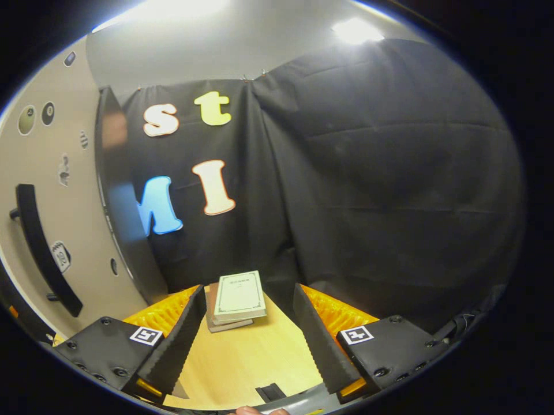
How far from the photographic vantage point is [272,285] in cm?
96.7

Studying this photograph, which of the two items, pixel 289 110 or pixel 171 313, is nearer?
pixel 171 313

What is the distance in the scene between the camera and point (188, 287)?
0.777 metres

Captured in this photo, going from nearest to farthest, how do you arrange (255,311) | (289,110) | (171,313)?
(171,313), (255,311), (289,110)

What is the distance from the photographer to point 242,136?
0.921 meters

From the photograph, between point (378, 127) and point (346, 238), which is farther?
point (346, 238)

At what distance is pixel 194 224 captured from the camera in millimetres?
794

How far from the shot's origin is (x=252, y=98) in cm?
92.8

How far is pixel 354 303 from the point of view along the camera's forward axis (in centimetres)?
75.8

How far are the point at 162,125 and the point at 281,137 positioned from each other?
61.1 cm

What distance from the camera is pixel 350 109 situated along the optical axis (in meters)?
0.614

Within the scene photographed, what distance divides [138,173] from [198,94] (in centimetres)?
61.6

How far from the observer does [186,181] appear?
77.6cm

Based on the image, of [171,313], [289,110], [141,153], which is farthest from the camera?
[289,110]

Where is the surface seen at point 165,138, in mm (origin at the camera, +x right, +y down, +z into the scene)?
(-516, -388, 706)

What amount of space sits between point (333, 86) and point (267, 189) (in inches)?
26.77

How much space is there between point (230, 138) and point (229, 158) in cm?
13.5

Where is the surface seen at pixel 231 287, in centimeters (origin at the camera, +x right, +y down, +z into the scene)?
(-15.5, 32.9, 59.5)

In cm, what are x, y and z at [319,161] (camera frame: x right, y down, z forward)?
(19.9, -23.3, 79.6)

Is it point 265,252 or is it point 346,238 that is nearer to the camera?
point 346,238

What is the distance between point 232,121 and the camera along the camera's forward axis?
2.965ft

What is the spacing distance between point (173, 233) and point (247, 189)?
44.3 cm

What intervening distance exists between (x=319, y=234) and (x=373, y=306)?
1.680 ft
